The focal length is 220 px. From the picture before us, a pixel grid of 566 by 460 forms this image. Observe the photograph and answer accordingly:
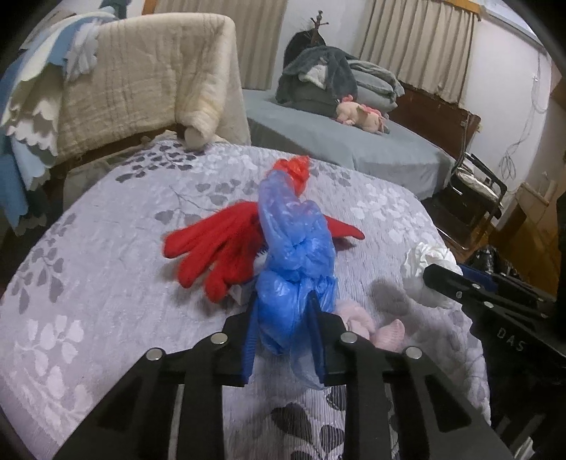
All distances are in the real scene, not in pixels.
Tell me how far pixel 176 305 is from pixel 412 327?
212 millimetres

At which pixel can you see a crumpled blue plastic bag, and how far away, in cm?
[297,243], 12.8 cm

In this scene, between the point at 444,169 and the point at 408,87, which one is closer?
the point at 444,169

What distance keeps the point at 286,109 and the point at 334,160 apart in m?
0.72

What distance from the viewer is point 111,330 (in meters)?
0.12

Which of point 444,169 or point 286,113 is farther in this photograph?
point 444,169

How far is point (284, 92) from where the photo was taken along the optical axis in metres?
1.21

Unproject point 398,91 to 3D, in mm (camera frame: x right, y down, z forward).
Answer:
(786, -1015, 1051)

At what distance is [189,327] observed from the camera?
141 mm

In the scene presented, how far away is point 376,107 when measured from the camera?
1114 mm

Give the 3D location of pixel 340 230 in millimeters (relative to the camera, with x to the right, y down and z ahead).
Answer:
(61, -11, 221)

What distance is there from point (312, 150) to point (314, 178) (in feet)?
1.22

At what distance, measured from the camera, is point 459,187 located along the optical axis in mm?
1074

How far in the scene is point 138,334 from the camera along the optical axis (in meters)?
0.12

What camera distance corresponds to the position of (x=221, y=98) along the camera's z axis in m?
0.32

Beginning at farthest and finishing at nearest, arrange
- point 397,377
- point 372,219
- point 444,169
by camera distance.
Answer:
point 444,169 > point 372,219 > point 397,377

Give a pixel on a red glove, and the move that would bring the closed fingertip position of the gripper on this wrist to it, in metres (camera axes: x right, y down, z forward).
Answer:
(212, 247), offset (-0.047, -0.030, 0.010)

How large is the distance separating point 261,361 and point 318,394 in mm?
47

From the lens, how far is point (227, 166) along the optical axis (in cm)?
32.5
